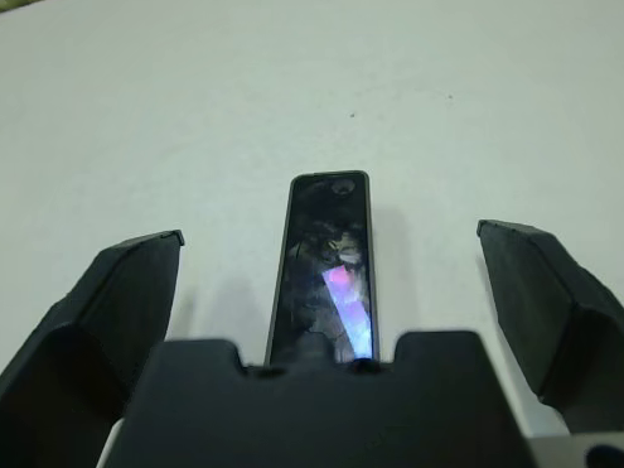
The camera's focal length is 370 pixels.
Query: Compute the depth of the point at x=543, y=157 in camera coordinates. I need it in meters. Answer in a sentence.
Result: It's roughly 0.163m from the lens.
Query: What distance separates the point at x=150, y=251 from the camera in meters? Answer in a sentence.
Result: I'd estimate 0.105m.
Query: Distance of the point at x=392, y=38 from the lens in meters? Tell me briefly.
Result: Looks like 0.247m.
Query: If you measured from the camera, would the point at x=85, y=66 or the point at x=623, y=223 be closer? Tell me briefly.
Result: Closer: the point at x=623, y=223
